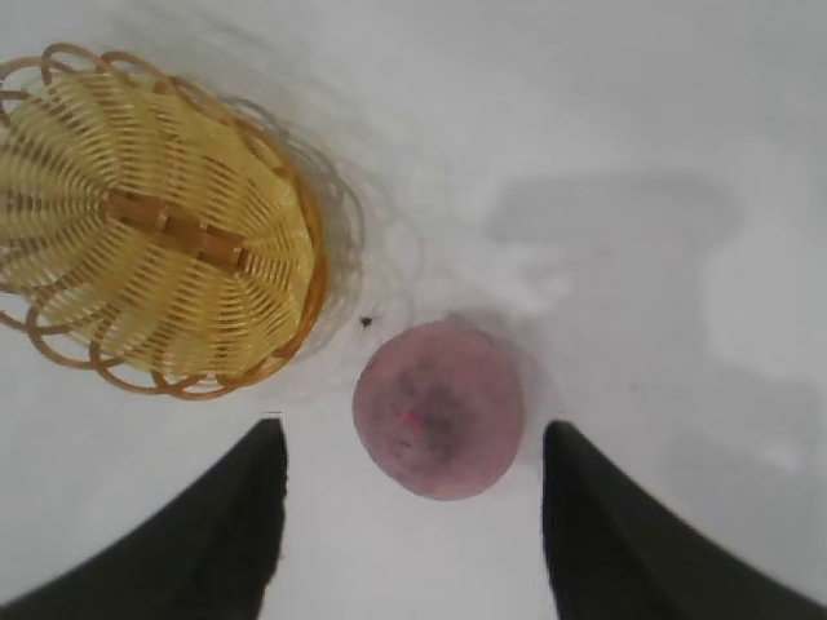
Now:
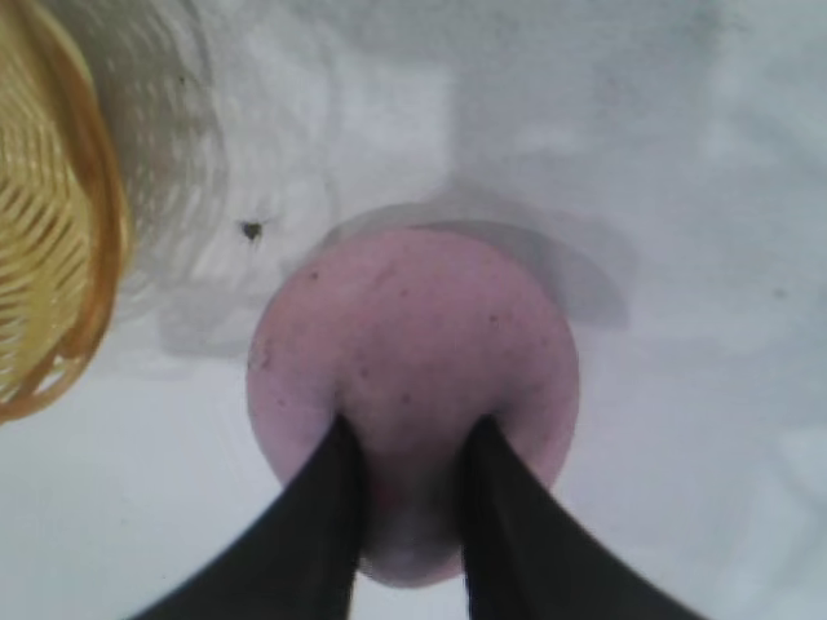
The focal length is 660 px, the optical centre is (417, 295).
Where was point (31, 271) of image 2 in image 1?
[255, 326]
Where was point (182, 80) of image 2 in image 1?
[349, 246]
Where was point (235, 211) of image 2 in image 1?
[360, 311]
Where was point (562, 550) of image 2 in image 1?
on the gripper
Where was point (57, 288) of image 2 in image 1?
[268, 333]
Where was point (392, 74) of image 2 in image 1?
[449, 255]
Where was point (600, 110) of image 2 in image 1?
[544, 283]
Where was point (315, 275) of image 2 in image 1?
[398, 339]
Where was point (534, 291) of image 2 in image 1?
[504, 363]
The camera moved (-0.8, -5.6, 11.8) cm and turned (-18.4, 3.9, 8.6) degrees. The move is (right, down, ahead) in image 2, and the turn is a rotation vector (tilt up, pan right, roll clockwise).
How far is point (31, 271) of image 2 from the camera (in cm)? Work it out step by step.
Same point in image 1: (255, 326)
Lens distortion: small
Without the rotation = (255, 326) rotated by (18.4, -3.9, -8.6) degrees = (191, 138)
Shift in x = 191 − 31 = 160 px
Pixels from centre = 191 − 417 = -226 px
Depth = (focal length × move right − pixels from centre × move ahead) / shift = (660 × (-0.8) − (-226) × 11.8) / 160 = (-528 − (-2666.8)) / 160 = 2138.8 / 160 = 13.4 cm
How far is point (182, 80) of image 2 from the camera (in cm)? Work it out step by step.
Same point in image 1: (349, 246)
Lens distortion: small
Without the rotation = (349, 246) rotated by (18.4, -3.9, -8.6) degrees = (272, 35)
Shift in x = 272 − 182 = 90 px
Pixels from centre = 272 − 417 = -145 px
Depth = (focal length × move right − pixels from centre × move ahead) / shift = (660 × (-0.8) − (-145) × 11.8) / 90 = (-528 − (-1711)) / 90 = 1183 / 90 = 13.1 cm
